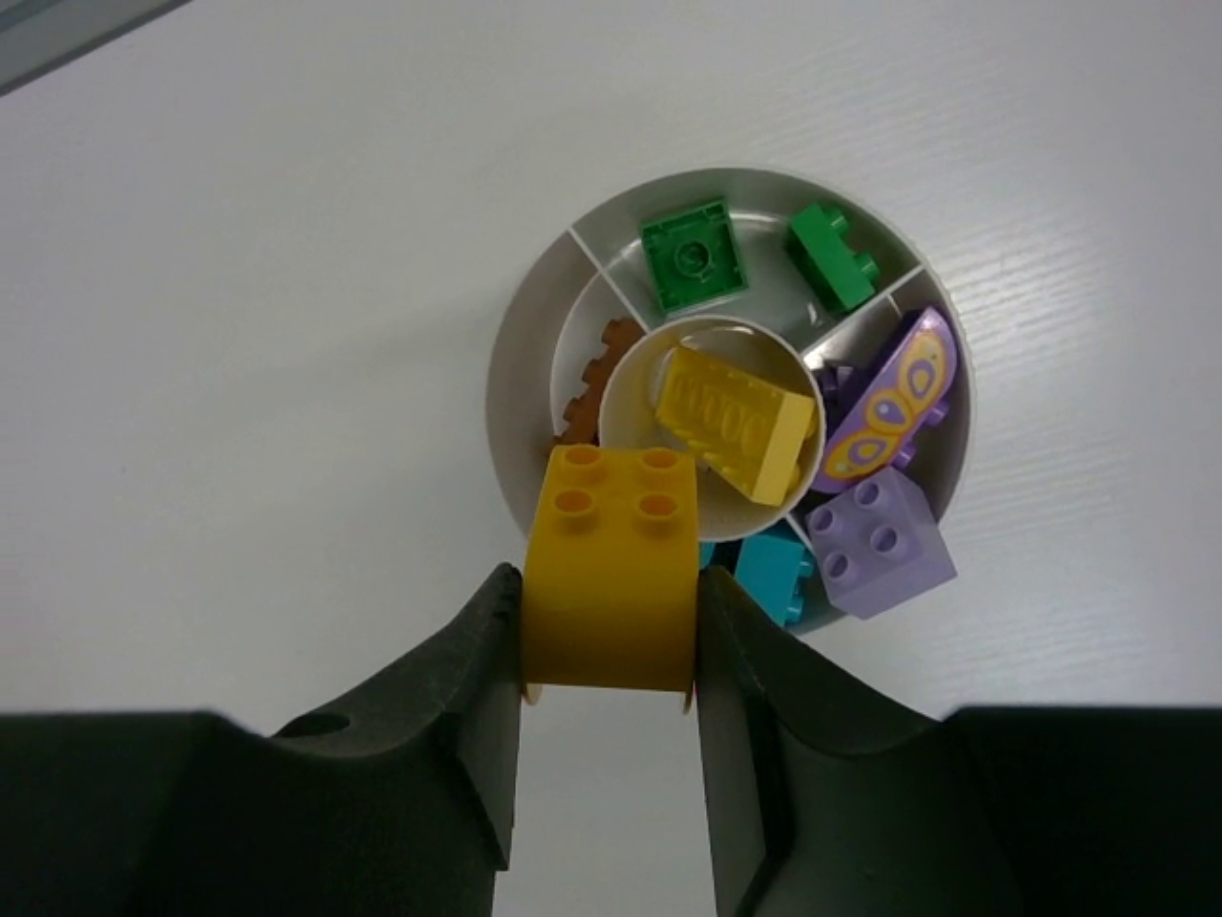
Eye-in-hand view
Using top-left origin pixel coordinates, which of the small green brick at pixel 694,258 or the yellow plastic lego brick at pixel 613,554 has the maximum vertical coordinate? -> the yellow plastic lego brick
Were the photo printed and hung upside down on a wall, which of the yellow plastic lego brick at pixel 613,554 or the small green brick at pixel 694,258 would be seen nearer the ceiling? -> the yellow plastic lego brick
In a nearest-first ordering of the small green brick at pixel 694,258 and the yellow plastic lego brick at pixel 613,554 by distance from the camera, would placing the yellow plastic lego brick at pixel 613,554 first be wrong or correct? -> correct
